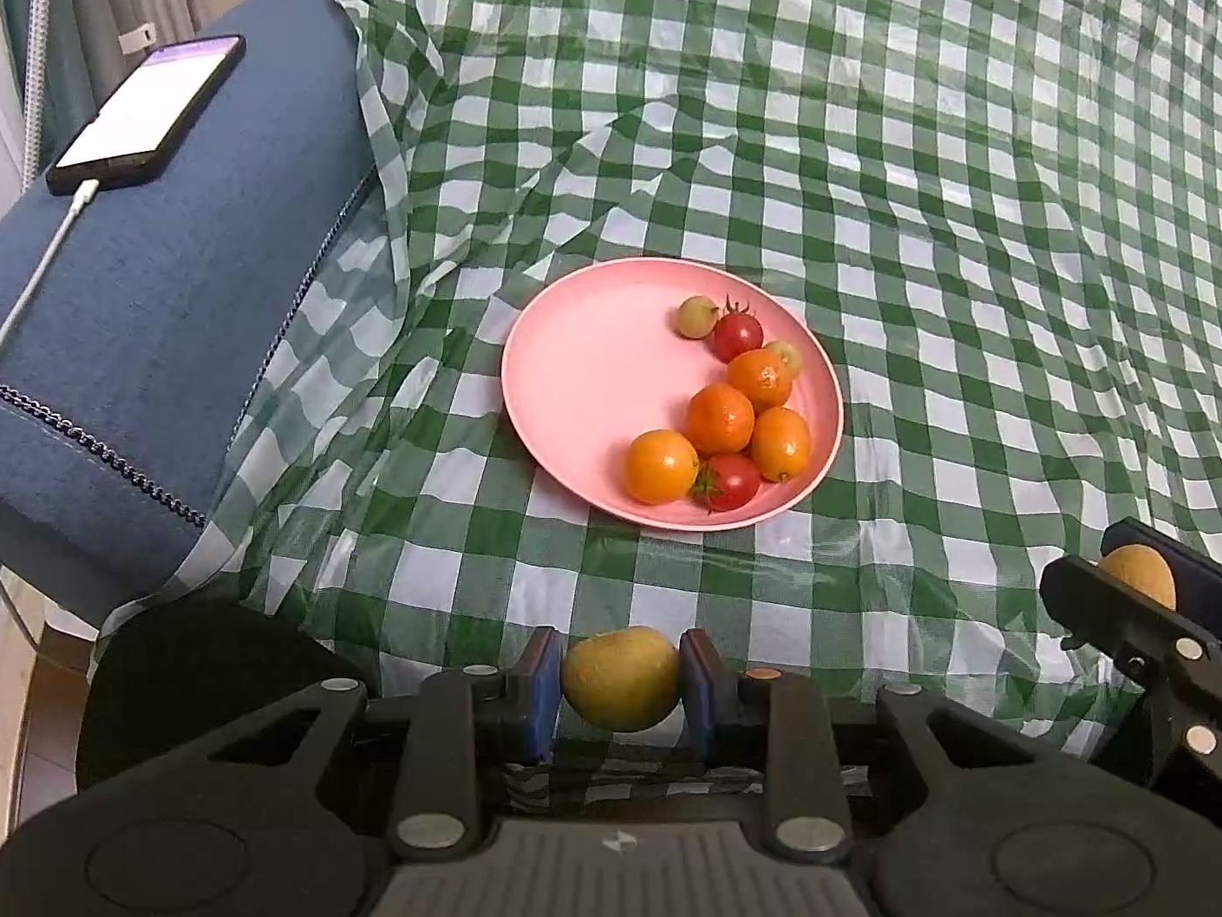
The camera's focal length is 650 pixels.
Q1. To get the phone over to the green-and-white checked cloth at [945, 194], would it have to move closer to the camera or farther from the camera?
(A) farther
(B) closer
A1. (A)

Q2. Choose farther or closer: relative to the camera, which way must the pink plate at [572, 376] move to reach the blue cushion at [147, 324]?
(A) closer
(B) farther
A2. (A)

Q3. Looking at the picture, would you say the smooth yellow-green fruit at [622, 677] is left or right of the phone?
(A) right
(B) left
A3. (A)

Q4. The phone won't move. To reach it, does the pink plate at [572, 376] go up or down in the image?
(A) down
(B) up
A4. (B)

